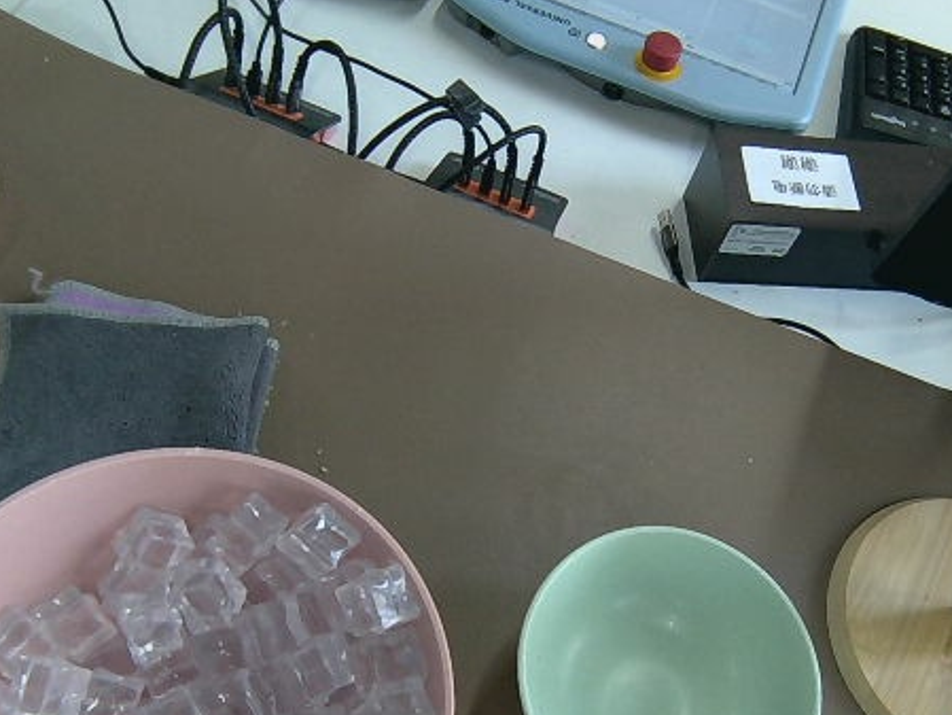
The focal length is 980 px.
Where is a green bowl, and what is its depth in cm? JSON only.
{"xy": [668, 663], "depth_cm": 46.5}
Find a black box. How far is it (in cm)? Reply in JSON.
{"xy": [738, 238], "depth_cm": 67.0}
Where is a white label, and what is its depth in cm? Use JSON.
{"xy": [800, 179], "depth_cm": 67.7}
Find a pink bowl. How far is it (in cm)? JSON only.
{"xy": [41, 539], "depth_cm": 37.8}
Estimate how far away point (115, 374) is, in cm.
48.0
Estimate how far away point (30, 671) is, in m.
0.373
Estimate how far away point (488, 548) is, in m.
0.488
